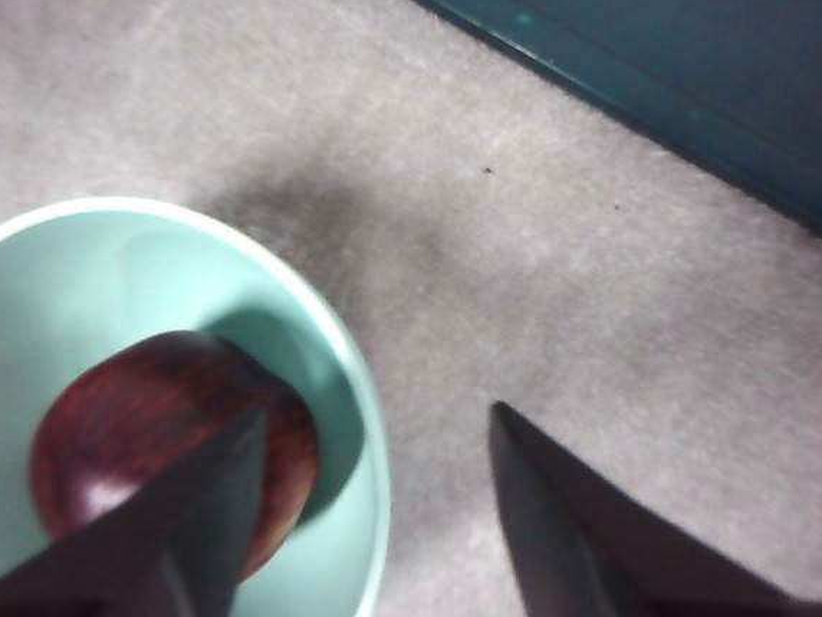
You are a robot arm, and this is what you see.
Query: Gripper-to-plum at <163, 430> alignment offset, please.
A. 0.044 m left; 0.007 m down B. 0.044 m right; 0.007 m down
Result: A
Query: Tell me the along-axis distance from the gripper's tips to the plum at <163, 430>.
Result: 0.008 m
